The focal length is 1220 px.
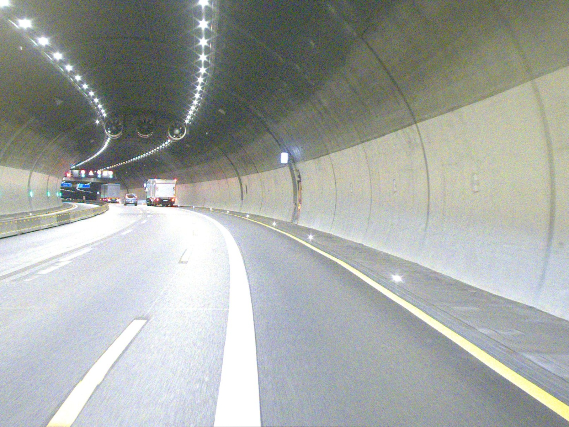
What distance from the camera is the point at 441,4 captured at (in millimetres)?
18967

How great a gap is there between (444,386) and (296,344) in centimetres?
281

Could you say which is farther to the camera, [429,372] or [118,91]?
[118,91]

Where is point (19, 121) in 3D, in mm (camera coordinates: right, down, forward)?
(-14244, -4915, 65281)

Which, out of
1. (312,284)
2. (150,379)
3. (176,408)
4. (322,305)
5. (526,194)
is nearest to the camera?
(176,408)

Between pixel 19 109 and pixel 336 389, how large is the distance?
182ft

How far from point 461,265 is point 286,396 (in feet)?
44.3

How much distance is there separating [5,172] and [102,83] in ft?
25.6

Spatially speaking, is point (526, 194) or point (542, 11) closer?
point (542, 11)

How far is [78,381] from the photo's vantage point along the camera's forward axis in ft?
32.1

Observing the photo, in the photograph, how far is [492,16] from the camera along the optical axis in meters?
16.9

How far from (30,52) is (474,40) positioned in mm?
34672

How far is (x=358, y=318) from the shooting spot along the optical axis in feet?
48.8

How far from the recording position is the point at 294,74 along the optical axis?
42222mm

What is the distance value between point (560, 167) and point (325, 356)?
5.93 meters

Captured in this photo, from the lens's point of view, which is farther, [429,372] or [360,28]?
[360,28]

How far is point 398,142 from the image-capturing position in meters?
30.9

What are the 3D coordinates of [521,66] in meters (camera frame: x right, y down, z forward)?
(3.26, -2.00, 16.76)

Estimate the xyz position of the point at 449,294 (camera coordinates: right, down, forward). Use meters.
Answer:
(2.43, 1.18, 18.00)

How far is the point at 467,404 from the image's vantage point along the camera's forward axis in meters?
8.85

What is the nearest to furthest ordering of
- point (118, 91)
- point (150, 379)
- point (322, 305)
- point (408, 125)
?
point (150, 379) → point (322, 305) → point (408, 125) → point (118, 91)

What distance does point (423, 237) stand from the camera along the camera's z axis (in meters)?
27.4

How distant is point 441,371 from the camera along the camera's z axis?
10453 mm
